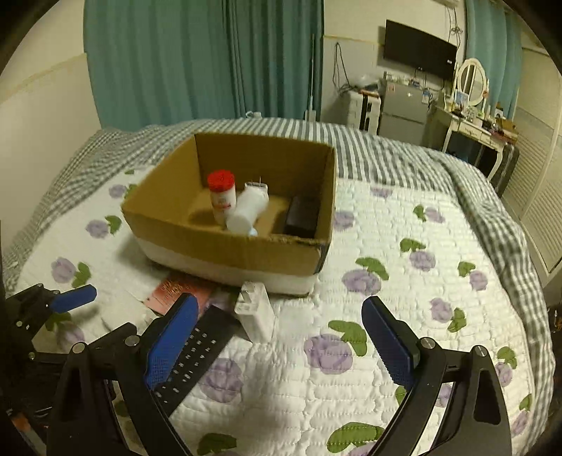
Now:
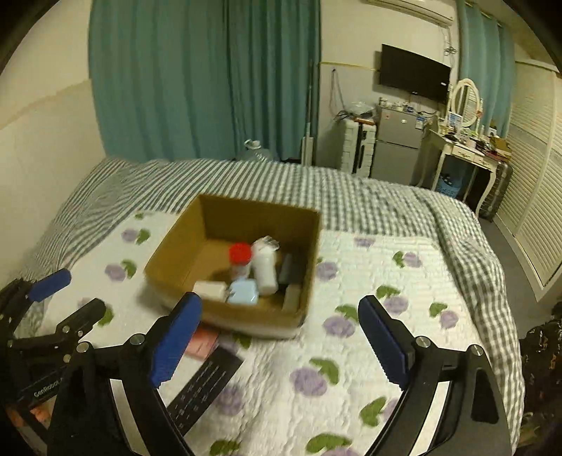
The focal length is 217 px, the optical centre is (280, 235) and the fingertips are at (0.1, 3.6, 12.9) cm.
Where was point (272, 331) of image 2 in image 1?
[279, 284]
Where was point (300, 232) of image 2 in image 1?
[310, 173]
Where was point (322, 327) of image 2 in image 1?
[342, 282]
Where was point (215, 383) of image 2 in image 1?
[202, 355]
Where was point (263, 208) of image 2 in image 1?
[267, 145]
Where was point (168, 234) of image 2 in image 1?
[156, 169]
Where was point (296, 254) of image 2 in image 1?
[306, 197]
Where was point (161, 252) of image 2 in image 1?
[146, 186]
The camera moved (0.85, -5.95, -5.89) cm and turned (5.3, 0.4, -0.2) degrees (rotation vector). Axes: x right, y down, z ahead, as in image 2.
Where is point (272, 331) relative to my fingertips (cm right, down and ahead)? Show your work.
Same point in image 1: (279, 284)
Lens distortion: too large to triangulate
Depth ≈ 26.7 cm
Right of the camera ≈ -1.1 cm
Down from the camera ≈ 12.7 cm
From the fingertips = (right, down, depth) - fingertips = (-1.1, 12.7, 26.7) - (0.1, 3.6, 12.9) = (-1.2, 9.1, 13.8) cm
Between the fingers? no
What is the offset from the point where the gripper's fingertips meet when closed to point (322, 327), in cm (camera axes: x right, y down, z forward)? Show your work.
Same point in image 1: (342, 282)
Lens distortion: too large to triangulate
Depth ≈ 30.9 cm
Right of the camera ≈ 6.5 cm
Down from the camera ≈ 14.0 cm
From the fingertips = (right, down, depth) - fingertips = (6.5, 14.0, 30.9) - (0.1, 3.6, 12.9) = (6.4, 10.4, 18.0) cm
Between the fingers? no
